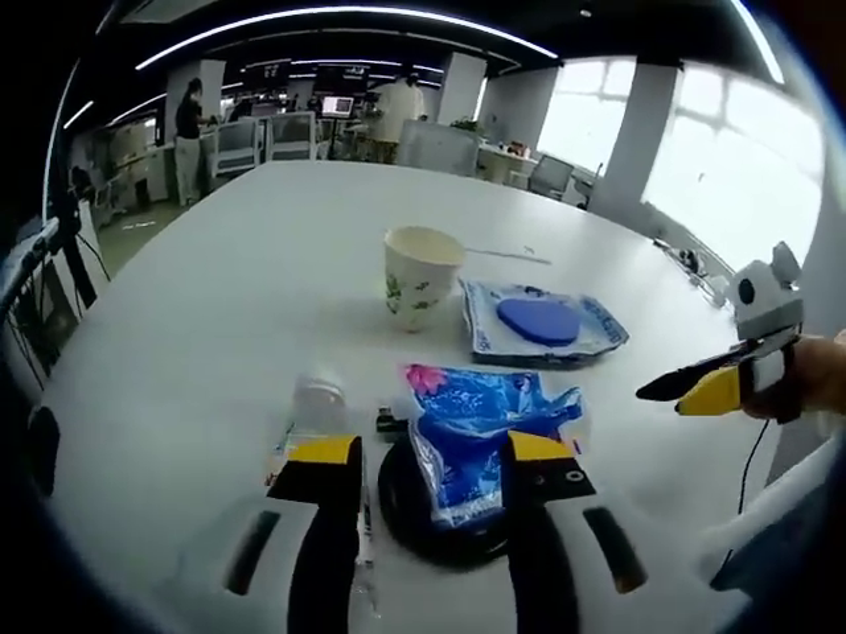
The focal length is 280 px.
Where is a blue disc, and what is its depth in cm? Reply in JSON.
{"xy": [545, 322], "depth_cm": 29.2}
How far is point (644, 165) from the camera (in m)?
1.821
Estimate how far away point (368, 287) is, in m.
0.302
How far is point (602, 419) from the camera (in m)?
0.218
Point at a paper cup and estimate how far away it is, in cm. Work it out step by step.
Position in the image: (410, 245)
Edges: (424, 227), (424, 326)
Size in pixels = 326 - 227 = 99 px
Real size ≈ 9.3 cm
Depth = focal length * real size / size in pixels = 280 * 9.3 / 99 = 26.3 cm
